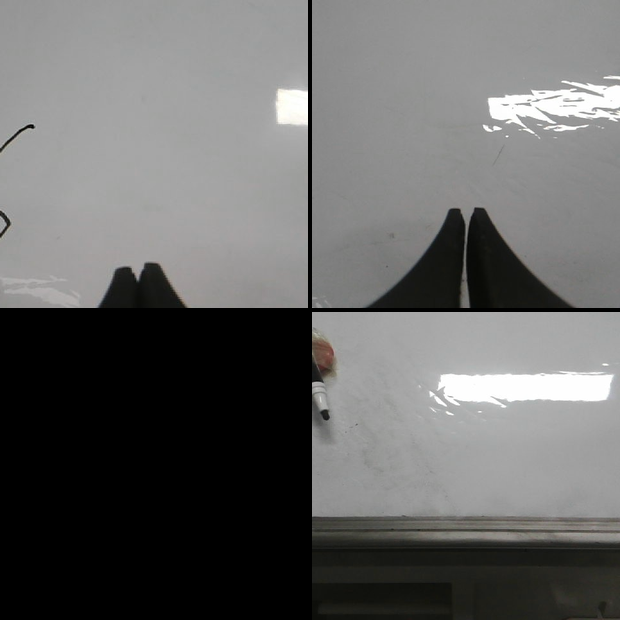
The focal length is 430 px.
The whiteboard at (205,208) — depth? 250 mm
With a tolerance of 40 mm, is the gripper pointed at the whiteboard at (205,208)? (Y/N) N
